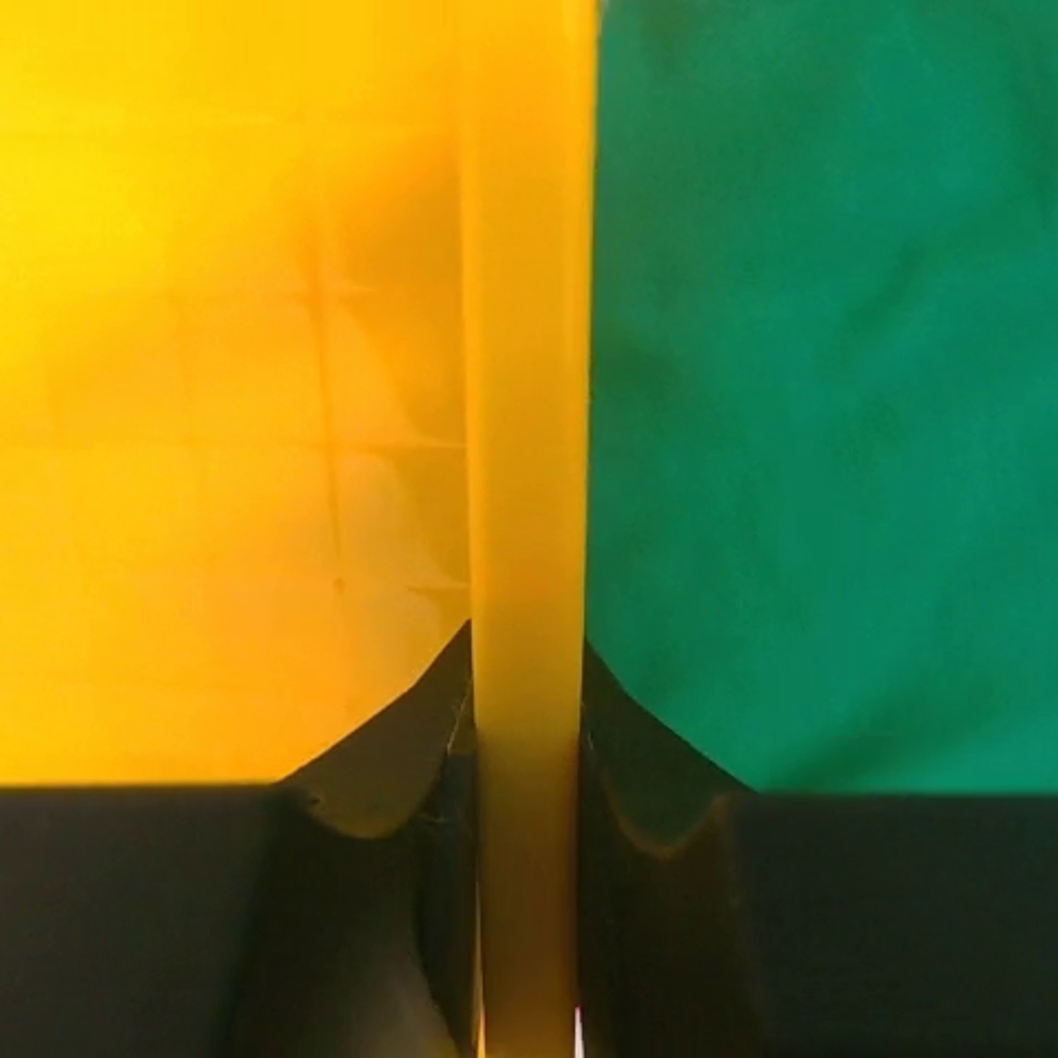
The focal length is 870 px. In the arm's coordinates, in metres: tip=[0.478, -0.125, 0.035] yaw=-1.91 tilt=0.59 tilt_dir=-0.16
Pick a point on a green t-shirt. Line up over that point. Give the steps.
Green t-shirt: at (924, 534)
Where the gripper would land: (530, 618)
Offset right in the picture ≈ 0.068 m
Offset up in the picture ≈ 0.018 m
Picture right, in the arm's axes = (cos(yaw), sin(yaw)) = (cos(-1.91), sin(-1.91)) = (-0.333, -0.943)
Picture up, in the arm's axes = (-sin(yaw), cos(yaw)) = (0.943, -0.333)
Move = offset right * picture right + offset up * picture up = 0.068 * (-0.333, -0.943) + 0.018 * (0.943, -0.333) = (-0.006, -0.070) m
Target = tip + move = (0.478, -0.125) + (-0.006, -0.070) = (0.472, -0.195) m
Length of the move = sqrt((-0.006)^2 + (-0.070)^2) = 0.070 m
Lined up before the move (within 0.02 m)? 0.070 >= 0.02, so no
